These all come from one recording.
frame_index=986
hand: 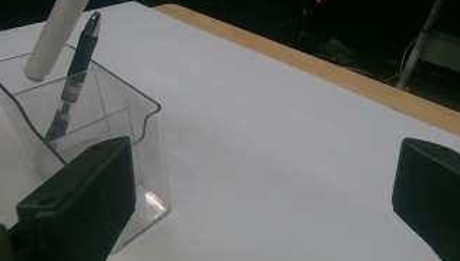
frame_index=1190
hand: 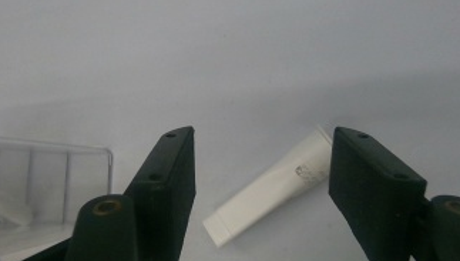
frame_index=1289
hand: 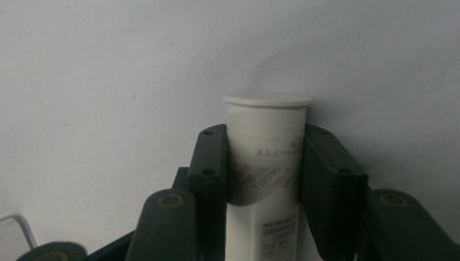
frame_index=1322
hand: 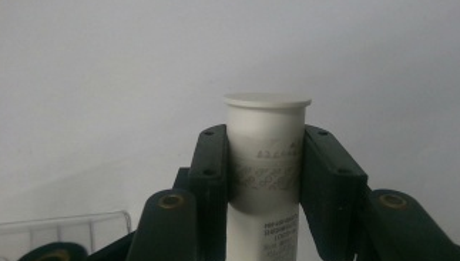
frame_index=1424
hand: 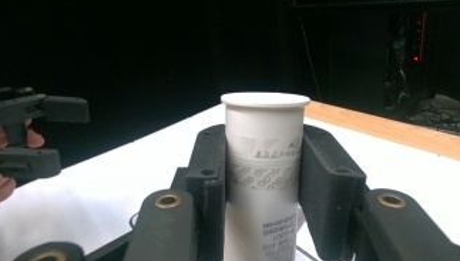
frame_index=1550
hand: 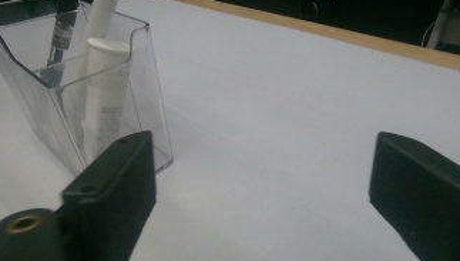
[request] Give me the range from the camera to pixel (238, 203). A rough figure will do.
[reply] Measured from the camera, pixel (238, 203) is 197mm away.
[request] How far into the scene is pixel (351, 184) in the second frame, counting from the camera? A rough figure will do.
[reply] Pixel (351, 184) in the second frame lies at roughly 91mm from the camera.
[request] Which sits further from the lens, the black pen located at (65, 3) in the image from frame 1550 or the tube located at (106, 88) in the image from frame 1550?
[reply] From the camera's viewpoint, the farther of the tube located at (106, 88) in the image from frame 1550 and the black pen located at (65, 3) in the image from frame 1550 is the black pen.
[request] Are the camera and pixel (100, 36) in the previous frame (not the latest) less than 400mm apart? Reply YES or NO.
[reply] NO.
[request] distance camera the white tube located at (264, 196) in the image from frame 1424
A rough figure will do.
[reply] The camera sees the white tube located at (264, 196) in the image from frame 1424 at a depth of 90mm.
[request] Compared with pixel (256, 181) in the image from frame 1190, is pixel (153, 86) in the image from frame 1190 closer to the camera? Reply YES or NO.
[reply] NO.
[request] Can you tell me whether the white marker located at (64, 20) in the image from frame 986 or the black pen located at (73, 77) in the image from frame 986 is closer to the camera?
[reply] Out of the white marker located at (64, 20) in the image from frame 986 and the black pen located at (73, 77) in the image from frame 986, closest to the camera is the white marker.
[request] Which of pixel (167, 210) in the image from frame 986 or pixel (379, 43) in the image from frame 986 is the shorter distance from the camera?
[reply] Of pixel (167, 210) in the image from frame 986 and pixel (379, 43) in the image from frame 986, the lower depth value goes to pixel (167, 210) in the image from frame 986.
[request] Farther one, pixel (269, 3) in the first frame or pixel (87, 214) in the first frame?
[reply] When pixel (269, 3) in the first frame and pixel (87, 214) in the first frame are compared by camera distance, the farther is pixel (269, 3) in the first frame.
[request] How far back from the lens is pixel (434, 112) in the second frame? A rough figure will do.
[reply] From where the picture was taken, pixel (434, 112) in the second frame is about 163mm away.
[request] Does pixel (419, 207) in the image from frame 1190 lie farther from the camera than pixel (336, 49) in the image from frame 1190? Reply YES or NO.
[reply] NO.
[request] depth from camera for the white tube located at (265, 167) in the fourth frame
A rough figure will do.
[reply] The camera is separated from the white tube located at (265, 167) in the fourth frame by 89mm.
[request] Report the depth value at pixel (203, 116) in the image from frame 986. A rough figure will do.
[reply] The distance between the lens and pixel (203, 116) in the image from frame 986 is 355mm.
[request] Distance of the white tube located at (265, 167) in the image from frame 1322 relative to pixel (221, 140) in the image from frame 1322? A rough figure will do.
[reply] The distance from pixel (221, 140) in the image from frame 1322 to the white tube located at (265, 167) in the image from frame 1322 is 16mm.
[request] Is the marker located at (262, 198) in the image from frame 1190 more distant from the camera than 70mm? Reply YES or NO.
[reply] YES.
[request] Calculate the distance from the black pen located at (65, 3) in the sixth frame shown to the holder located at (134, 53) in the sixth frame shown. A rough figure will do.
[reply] The black pen located at (65, 3) in the sixth frame shown and the holder located at (134, 53) in the sixth frame shown are 88mm apart.
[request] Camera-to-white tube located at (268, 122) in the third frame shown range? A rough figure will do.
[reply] The camera depth at the white tube located at (268, 122) in the third frame shown is 81mm.
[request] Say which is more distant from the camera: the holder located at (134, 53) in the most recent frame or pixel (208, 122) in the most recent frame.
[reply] Given the holder located at (134, 53) in the most recent frame and pixel (208, 122) in the most recent frame, the farther one from the lens is pixel (208, 122) in the most recent frame.
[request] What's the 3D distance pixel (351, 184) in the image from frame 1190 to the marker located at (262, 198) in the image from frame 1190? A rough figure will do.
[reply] Pixel (351, 184) in the image from frame 1190 and the marker located at (262, 198) in the image from frame 1190 sit about 82mm from each other.
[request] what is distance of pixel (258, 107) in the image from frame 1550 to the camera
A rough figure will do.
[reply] The camera sees pixel (258, 107) in the image from frame 1550 at a depth of 286mm.
